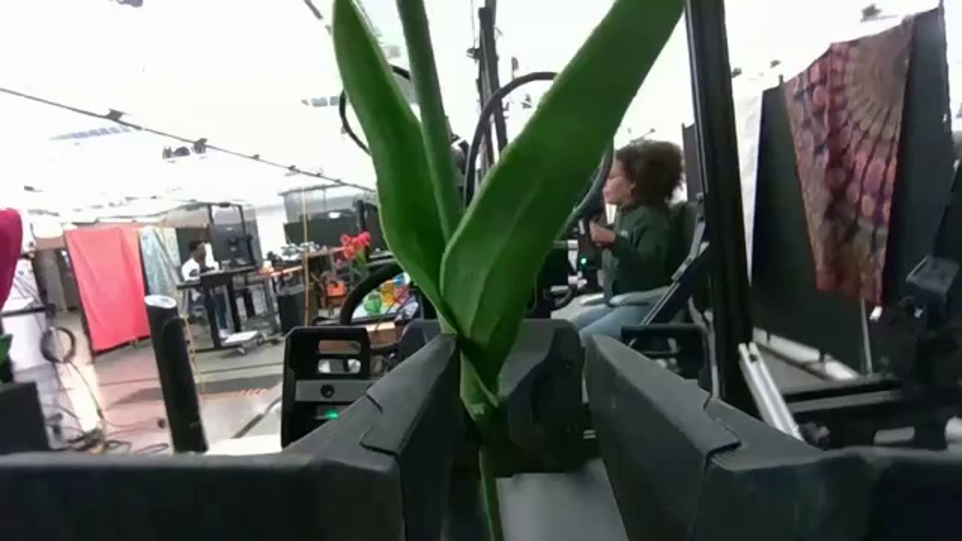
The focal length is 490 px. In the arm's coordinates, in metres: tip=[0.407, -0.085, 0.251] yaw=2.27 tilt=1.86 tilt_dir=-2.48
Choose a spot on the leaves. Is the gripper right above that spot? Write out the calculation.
Leaves: at (484, 226)
Spot straight below the gripper: (529, 359)
Gap right in the image ~ -0.006 m
Gap up in the image ~ -0.007 m (measured in the arm's xy plane; from this camera angle, the point appears above the landing spot)
Image right, in the arm's axes = (cos(yaw), sin(yaw)) = (cos(2.27), sin(2.27)) = (-0.644, 0.765)
Image up, in the arm's axes = (-sin(yaw), cos(yaw)) = (-0.765, -0.644)
Move = gap right * image right + gap up * image up = -0.006 * (-0.644, 0.765) + (-0.007) * (-0.765, -0.644) = (0.009, 0.000) m
Goal = tip + move = (0.407, -0.085) + (0.009, 0.000) = (0.416, -0.085) m
Distance to move = sqrt(0.009**2 + 0.000**2) = 0.009 m
Lined up (within 0.02 m)? 0.009 < 0.02, so yes
